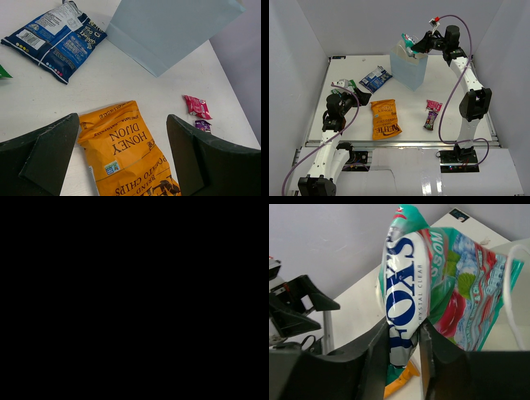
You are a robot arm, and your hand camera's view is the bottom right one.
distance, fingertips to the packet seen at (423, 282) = 4.1 cm.
